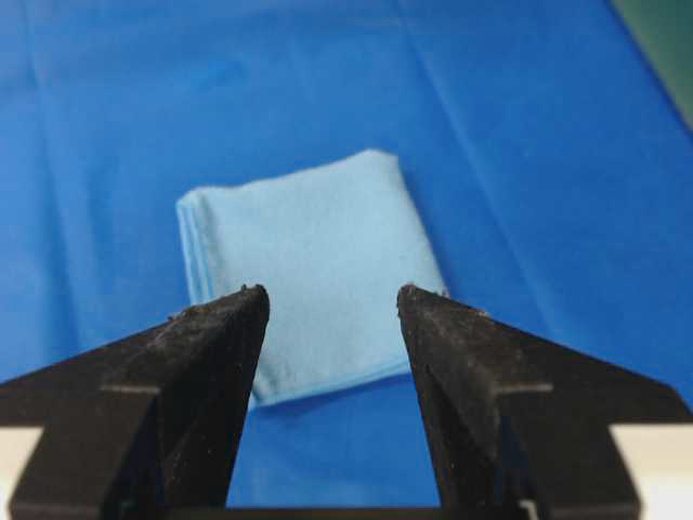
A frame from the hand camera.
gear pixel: Gear not found.
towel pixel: (x=309, y=265)
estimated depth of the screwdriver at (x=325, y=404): No screwdriver in view.
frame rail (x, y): Not in the image.
